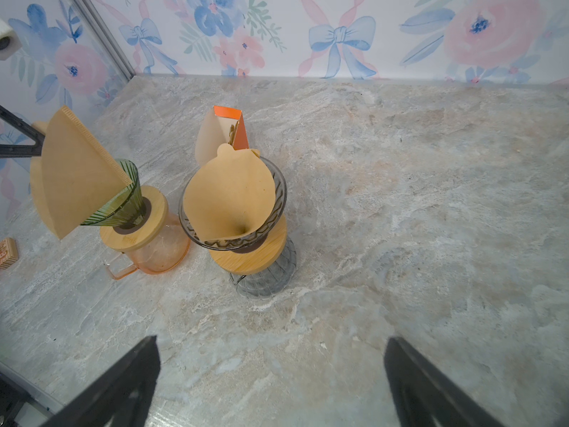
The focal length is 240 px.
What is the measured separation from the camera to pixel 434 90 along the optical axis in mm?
518

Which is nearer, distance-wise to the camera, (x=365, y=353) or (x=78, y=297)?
(x=365, y=353)

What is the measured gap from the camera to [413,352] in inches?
3.26

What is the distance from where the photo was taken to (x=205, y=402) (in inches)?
11.95

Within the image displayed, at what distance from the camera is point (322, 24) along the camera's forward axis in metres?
0.535

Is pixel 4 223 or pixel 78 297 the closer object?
pixel 78 297

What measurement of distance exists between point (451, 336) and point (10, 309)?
708 millimetres

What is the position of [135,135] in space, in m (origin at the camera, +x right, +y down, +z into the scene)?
(-0.386, -0.188, 0.599)

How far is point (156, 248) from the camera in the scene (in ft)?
1.137

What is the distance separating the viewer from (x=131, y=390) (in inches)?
2.49

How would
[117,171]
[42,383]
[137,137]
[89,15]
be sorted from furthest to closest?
[89,15], [137,137], [42,383], [117,171]

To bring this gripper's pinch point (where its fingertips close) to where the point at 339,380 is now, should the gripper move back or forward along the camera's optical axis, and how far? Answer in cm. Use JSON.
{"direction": "forward", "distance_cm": 20.4}

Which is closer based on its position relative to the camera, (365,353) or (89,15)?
(365,353)

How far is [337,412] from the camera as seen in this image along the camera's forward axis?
0.283m

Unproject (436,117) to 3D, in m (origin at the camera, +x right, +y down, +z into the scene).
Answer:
(0.297, -0.176, 0.483)

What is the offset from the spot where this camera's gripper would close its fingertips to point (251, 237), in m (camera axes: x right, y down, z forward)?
(-0.025, -0.029, 0.124)

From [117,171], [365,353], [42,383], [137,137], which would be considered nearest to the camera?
[117,171]

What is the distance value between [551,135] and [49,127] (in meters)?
0.727

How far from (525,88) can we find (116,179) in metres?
0.727

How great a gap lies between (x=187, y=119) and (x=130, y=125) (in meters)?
0.169

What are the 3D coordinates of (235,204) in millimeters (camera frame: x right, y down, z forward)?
(-59, -10, 284)

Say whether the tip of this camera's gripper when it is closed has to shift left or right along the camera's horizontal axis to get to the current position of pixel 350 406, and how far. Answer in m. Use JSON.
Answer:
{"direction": "right", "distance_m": 0.083}

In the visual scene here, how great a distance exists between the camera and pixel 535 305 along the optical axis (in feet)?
1.022

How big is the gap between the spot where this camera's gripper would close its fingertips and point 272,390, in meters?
0.261

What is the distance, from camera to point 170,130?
23.18 inches

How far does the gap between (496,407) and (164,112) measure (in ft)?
2.621

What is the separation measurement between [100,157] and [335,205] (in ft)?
1.121
